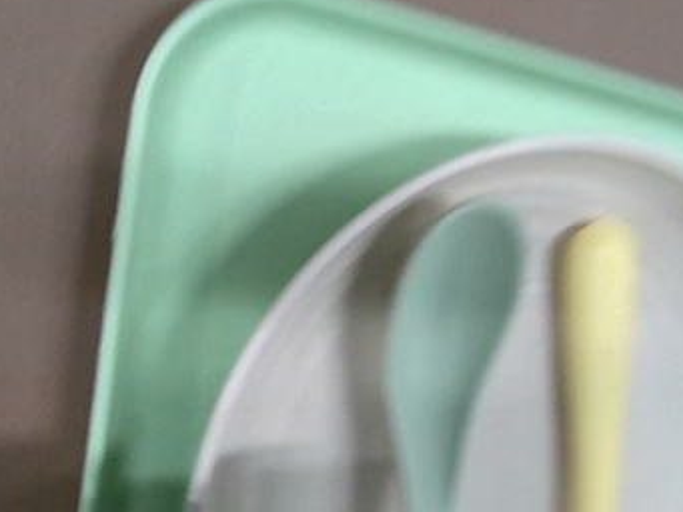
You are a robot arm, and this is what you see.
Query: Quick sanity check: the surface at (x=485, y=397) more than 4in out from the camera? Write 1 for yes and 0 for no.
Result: 1
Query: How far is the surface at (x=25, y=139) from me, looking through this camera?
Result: The camera is 0.167m from the surface at (x=25, y=139).
